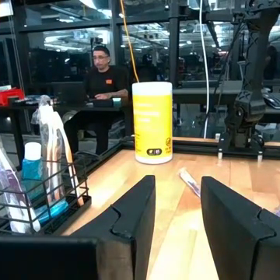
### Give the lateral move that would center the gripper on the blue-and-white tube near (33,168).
I'd say 19.5 centimetres left.

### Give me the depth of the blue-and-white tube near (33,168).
Roughly 38.3 centimetres.

